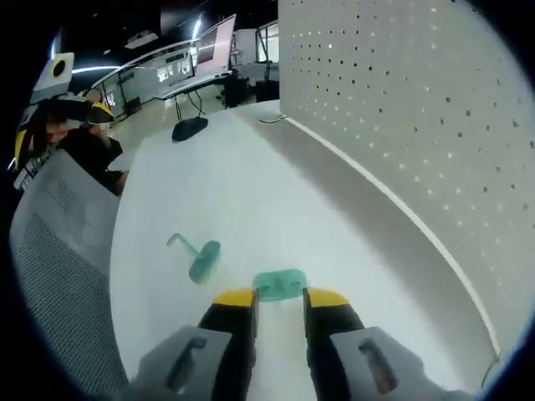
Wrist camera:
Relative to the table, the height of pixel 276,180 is 0.000 m.
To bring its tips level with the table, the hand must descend 0.019 m.
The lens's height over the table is 0.151 m.
